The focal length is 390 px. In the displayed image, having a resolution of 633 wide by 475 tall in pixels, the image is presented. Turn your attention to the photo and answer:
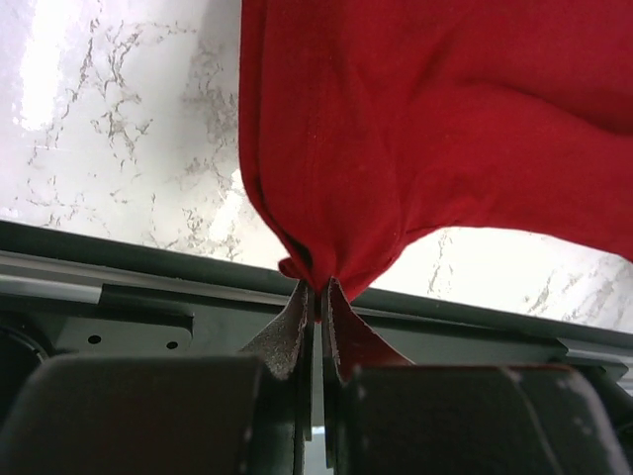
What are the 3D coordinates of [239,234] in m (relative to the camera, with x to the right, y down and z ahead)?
(-0.045, -0.003, 0.213)

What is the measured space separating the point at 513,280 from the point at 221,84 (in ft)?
0.938

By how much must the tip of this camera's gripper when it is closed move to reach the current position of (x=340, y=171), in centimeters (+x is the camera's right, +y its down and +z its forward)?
(1.0, -5.0, 3.1)

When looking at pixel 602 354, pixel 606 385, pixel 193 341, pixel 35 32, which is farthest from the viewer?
pixel 602 354

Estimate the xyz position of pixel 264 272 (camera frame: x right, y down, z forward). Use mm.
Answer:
(-35, 20, 235)

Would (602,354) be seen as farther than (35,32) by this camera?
Yes

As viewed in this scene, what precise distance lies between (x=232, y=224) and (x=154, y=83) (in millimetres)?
78

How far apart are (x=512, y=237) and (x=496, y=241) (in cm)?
1.6

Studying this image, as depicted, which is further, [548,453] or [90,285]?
[90,285]

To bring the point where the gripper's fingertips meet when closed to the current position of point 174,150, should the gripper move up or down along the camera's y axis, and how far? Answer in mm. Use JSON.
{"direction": "up", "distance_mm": 59}

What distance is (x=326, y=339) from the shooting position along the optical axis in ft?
0.288

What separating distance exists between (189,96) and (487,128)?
0.160 m

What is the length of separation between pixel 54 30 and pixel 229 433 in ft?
0.554

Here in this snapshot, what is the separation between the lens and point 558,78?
21.9 centimetres

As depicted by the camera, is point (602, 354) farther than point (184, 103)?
Yes

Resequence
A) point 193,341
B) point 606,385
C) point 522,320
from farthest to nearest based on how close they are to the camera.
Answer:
1. point 606,385
2. point 522,320
3. point 193,341

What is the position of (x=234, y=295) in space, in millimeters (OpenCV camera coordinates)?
(-54, 35, 239)

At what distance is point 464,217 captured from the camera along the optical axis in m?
0.252

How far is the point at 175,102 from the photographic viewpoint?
0.547ft

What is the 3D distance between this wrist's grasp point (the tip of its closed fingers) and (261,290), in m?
0.104

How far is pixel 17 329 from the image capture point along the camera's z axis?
179mm

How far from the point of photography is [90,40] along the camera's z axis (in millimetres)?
145

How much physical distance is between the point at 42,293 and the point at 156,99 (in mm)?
114

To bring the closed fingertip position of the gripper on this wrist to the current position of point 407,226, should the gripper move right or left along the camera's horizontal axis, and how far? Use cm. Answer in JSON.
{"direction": "right", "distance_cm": 5.4}

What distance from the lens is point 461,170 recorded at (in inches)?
9.13

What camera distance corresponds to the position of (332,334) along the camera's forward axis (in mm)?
89

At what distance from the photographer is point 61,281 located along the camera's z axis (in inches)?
7.57
